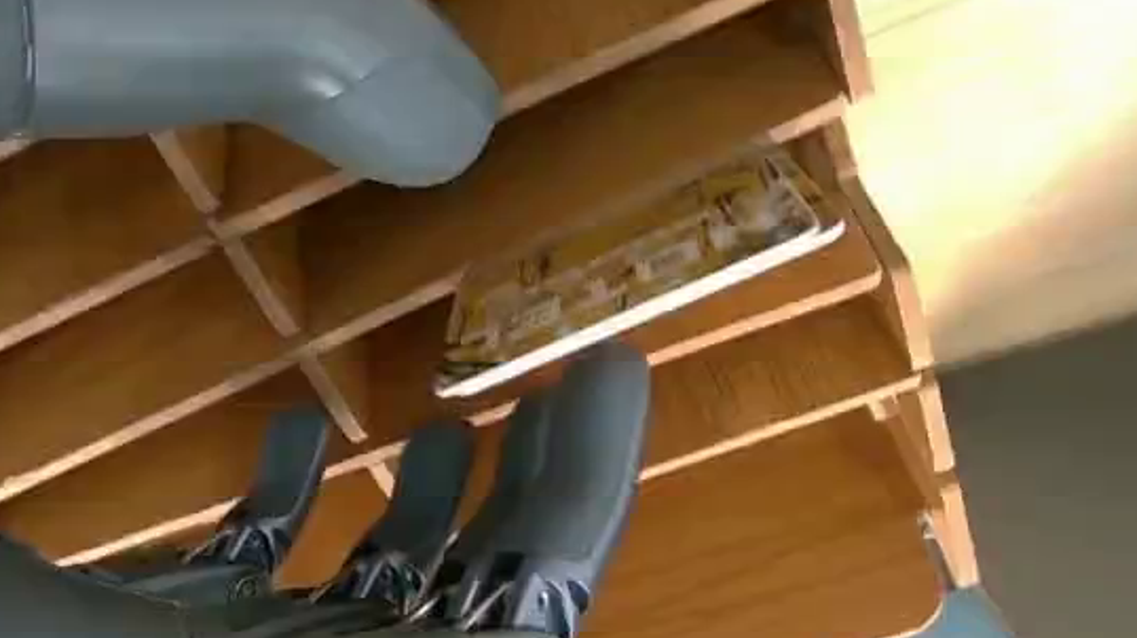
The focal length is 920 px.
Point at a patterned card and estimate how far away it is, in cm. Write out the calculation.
Position in the image: (639, 265)
Edges: (448, 342), (814, 187)
Size in pixels = √((814 − 448)² + (342 − 187)²) = 397 px
Actual size ≈ 5.4 cm
Depth = focal length × actual size / size in pixels = 920 × 5.4 / 397 = 12.5 cm
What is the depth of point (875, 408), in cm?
21.5
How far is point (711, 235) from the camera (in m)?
0.122
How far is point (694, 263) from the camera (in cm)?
11.7
